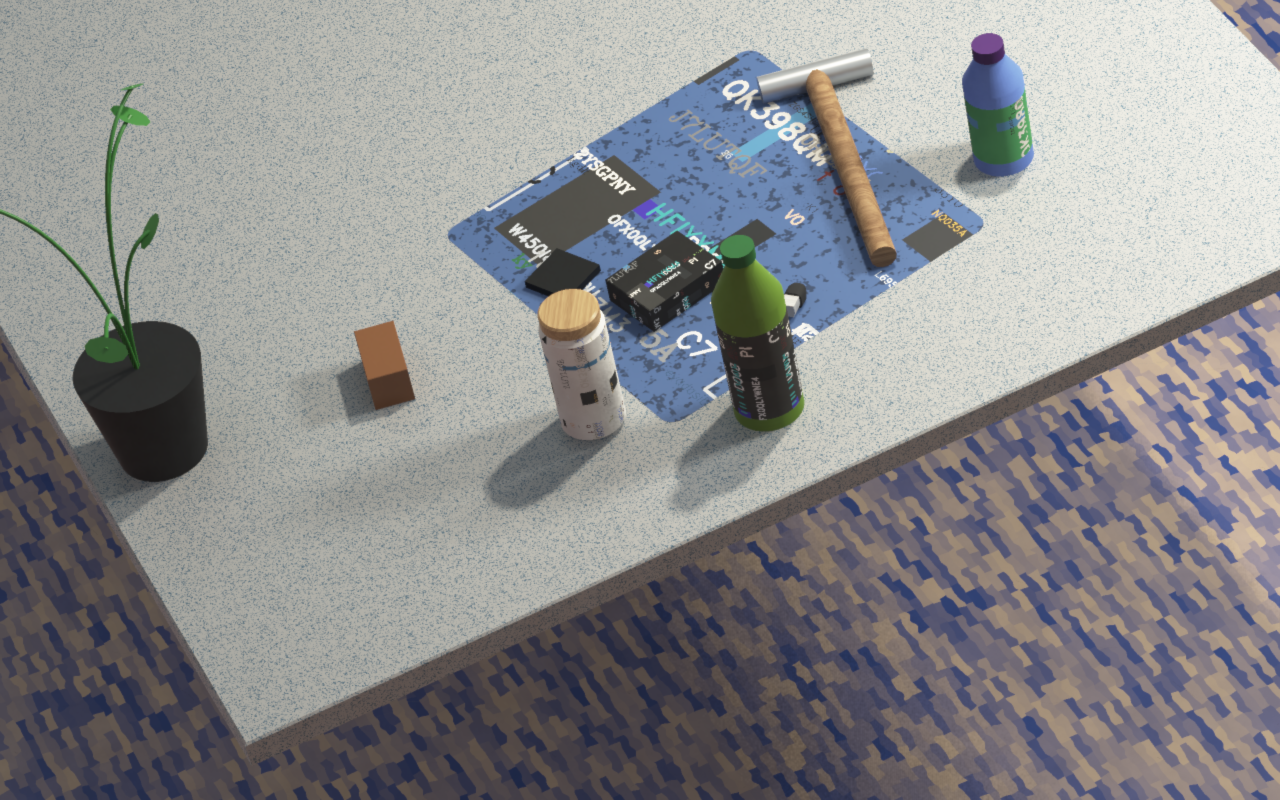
Q: Estimate depth: pixel 579,412. Measure in m. Answer in a sentence.
A: The picture puts pixel 579,412 at a depth of 4.30m.
Q: Quick check: how far is the bottle at 996,109 from the block at 384,365? Measure in m. Tell me briefly.
A: Straight-line distance, the bottle at 996,109 to the block at 384,365: 0.61m.
Q: Say how far the tile at 562,273 is from the plug at 795,298. Measure in m. Answer in a sentence.
A: The distance from the tile at 562,273 to the plug at 795,298 is 0.23m.
